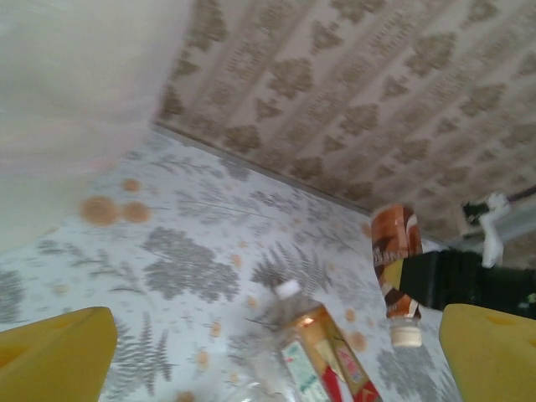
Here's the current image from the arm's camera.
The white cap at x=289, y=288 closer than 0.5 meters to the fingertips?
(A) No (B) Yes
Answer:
B
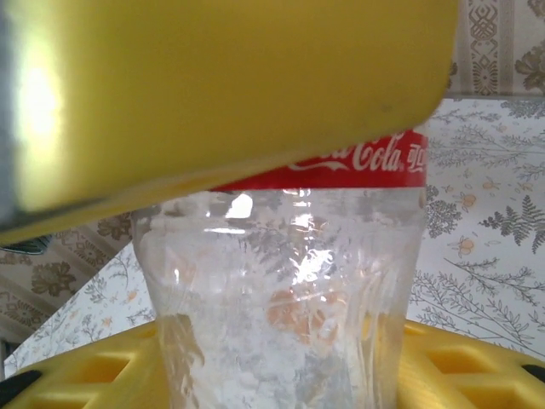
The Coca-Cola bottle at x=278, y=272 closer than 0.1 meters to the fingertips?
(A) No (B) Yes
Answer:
B
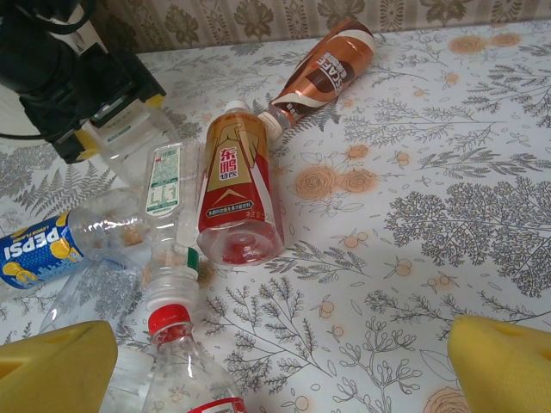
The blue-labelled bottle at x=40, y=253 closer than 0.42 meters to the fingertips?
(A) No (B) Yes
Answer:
B
